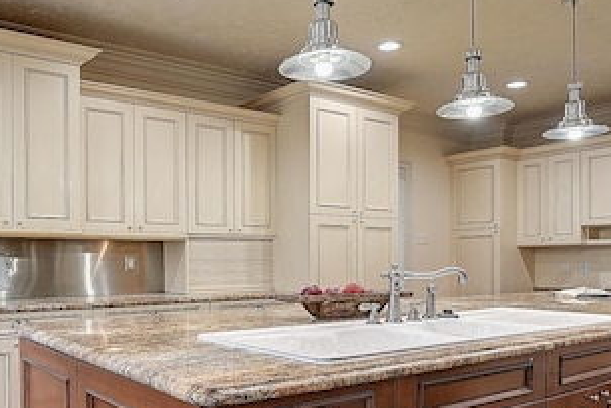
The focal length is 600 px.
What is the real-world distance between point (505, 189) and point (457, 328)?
15.2 feet

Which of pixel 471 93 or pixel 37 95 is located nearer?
pixel 471 93

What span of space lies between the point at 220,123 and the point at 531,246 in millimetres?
3730

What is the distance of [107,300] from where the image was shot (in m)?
3.76

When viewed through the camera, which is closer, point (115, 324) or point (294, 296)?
point (115, 324)

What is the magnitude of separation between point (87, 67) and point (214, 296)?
1891 mm

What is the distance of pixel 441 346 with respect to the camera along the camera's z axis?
1.61 meters

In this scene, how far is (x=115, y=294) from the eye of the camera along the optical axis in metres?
4.19

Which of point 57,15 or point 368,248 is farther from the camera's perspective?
point 368,248

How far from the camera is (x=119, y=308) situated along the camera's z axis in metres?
3.59

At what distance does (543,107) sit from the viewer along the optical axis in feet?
21.5

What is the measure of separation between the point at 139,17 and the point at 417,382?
10.5 feet

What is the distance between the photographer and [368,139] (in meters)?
5.05

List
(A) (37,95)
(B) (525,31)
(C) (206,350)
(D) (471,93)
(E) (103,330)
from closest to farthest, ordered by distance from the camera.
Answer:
1. (C) (206,350)
2. (E) (103,330)
3. (D) (471,93)
4. (A) (37,95)
5. (B) (525,31)

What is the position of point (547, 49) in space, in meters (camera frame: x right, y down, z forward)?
(1.74, -1.10, 4.79)

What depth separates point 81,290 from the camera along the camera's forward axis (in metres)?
4.04

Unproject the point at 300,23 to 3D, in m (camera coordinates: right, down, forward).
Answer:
(-0.05, -1.15, 4.09)

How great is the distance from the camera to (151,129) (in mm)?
4238

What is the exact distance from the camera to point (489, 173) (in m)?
6.65

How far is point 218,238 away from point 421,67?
2.12 metres

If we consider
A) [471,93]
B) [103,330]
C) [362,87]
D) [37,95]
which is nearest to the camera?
[103,330]

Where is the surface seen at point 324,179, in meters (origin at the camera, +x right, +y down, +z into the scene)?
(0.13, -0.17, 4.69)

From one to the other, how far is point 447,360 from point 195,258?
3243mm
